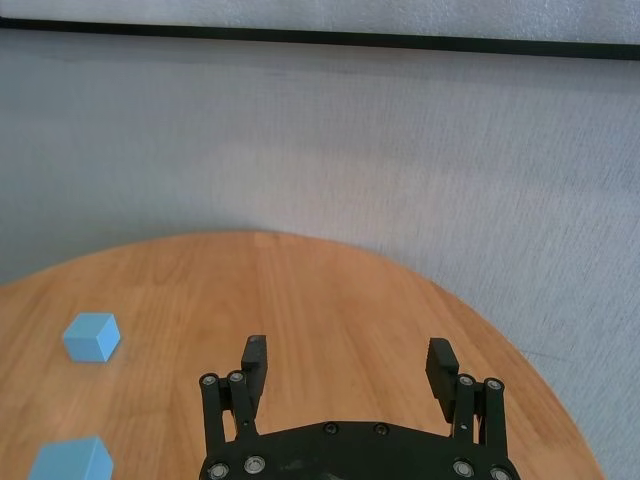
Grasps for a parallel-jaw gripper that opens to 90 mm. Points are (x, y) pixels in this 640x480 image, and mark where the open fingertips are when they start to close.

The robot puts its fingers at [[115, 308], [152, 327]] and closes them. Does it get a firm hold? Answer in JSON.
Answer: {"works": false, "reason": "misses"}

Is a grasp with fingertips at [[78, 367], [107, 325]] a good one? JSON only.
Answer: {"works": true}

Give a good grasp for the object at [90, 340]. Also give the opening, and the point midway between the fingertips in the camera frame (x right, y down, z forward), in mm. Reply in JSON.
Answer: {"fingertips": [[49, 346], [134, 354]], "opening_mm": 79, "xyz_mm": [-201, 95, 343]}

